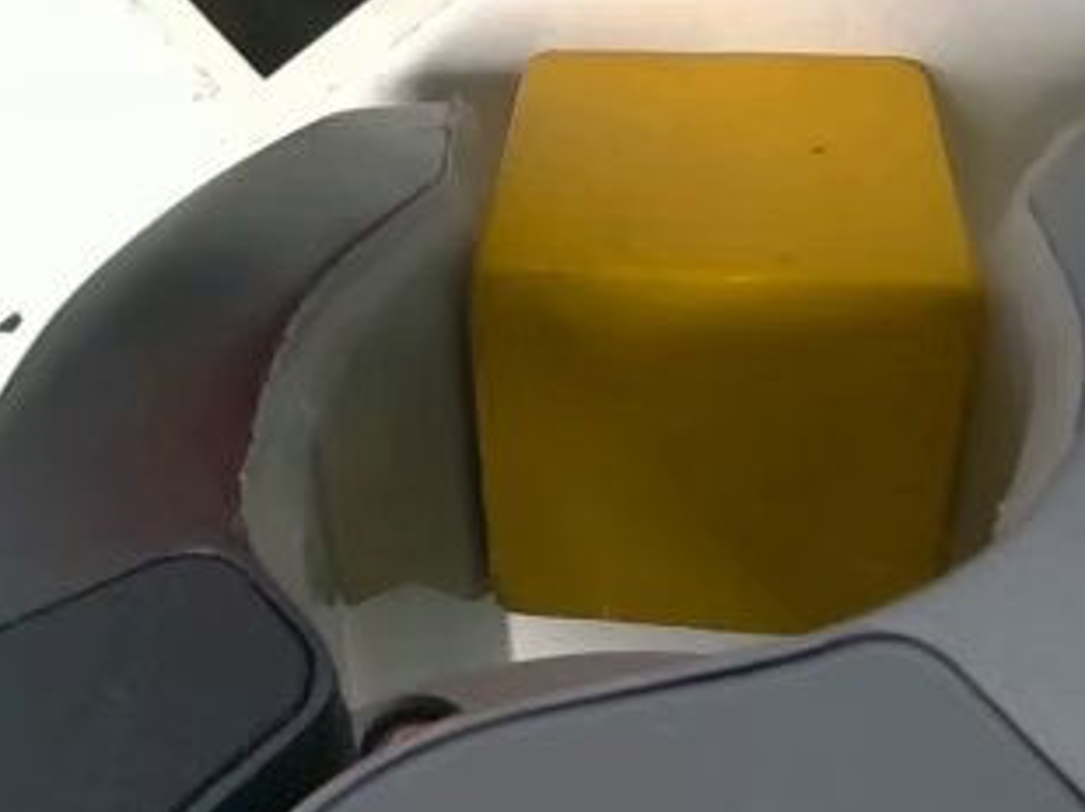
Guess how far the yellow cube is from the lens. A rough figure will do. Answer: approximately 10 centimeters
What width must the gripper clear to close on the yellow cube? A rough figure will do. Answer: approximately 4 centimeters
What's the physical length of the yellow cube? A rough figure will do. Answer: approximately 5 centimeters
